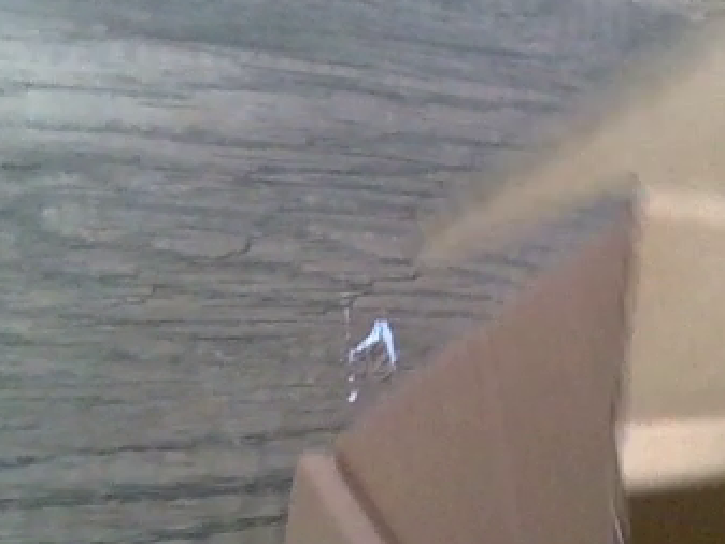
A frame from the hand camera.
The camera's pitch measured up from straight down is 27°.
